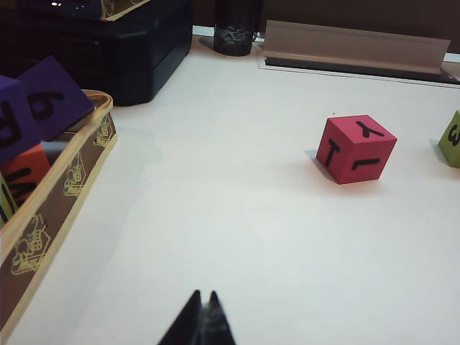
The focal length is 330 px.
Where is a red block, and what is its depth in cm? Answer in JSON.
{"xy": [355, 149], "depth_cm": 31.1}
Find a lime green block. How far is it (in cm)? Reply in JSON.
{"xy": [8, 208], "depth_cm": 23.1}
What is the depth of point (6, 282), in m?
0.18
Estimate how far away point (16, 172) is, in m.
0.24
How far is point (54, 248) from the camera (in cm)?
23.9
